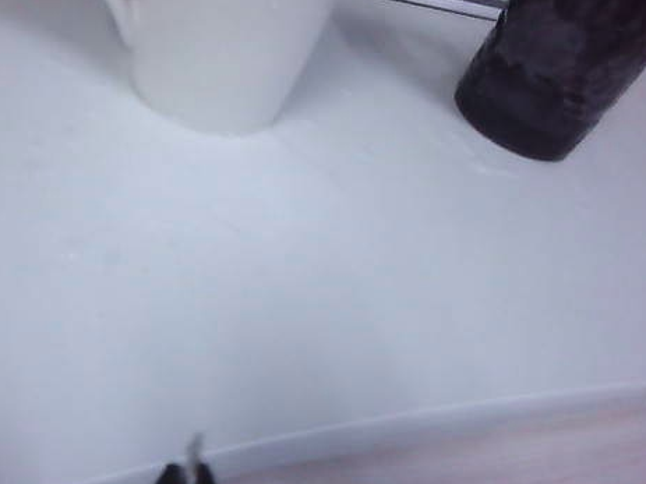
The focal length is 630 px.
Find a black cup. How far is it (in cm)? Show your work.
Location: (597, 2)
Edge pixels: (509, 2), (634, 77)
Span in the image = √((634 − 509)² + (77 − 2)²) = 146 px
Physical span ≈ 6.9 cm
Distance = focal length × physical span / span in the image = 630 × 6.9 / 146 = 29.8 cm
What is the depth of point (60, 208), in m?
0.212
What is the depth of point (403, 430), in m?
0.194
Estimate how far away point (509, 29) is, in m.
0.320
